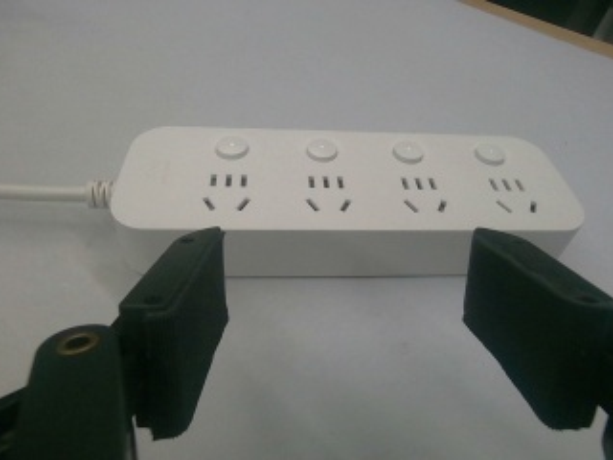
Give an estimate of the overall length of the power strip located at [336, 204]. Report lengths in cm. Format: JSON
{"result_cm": 19.9}
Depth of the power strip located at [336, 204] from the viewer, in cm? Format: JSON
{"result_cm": 17.2}
